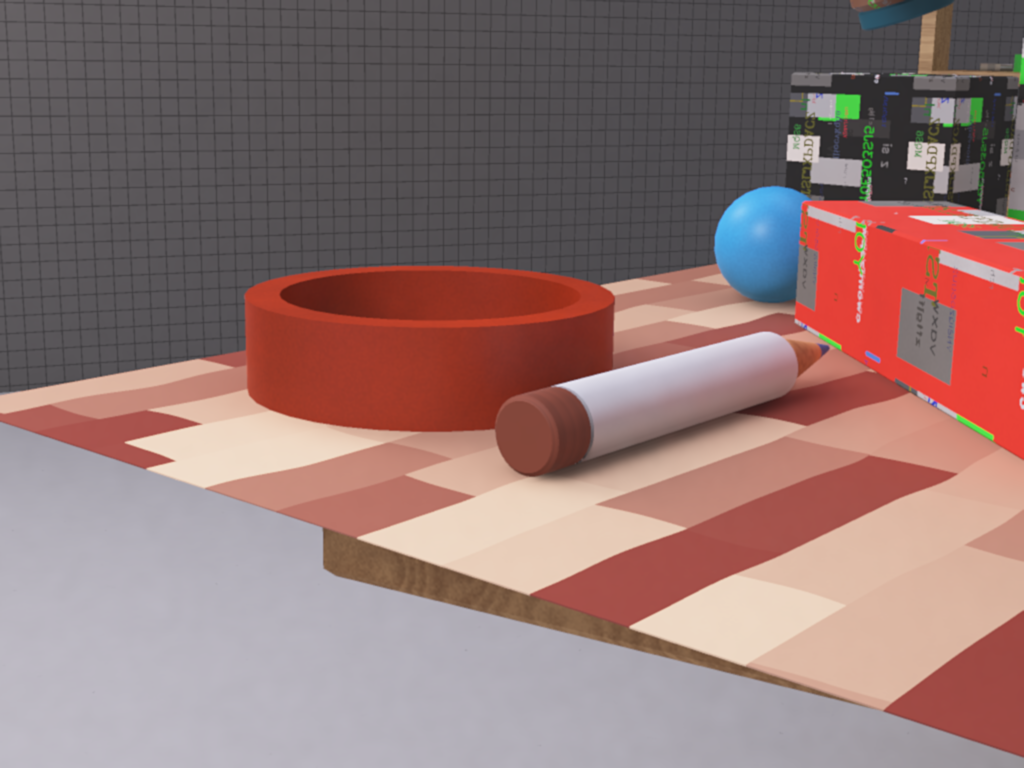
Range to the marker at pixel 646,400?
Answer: around 0.31 meters
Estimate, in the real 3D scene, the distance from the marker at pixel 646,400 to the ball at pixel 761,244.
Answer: around 0.19 meters
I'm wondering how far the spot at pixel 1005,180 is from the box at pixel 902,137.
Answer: around 0.06 meters
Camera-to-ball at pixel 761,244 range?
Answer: around 0.48 meters
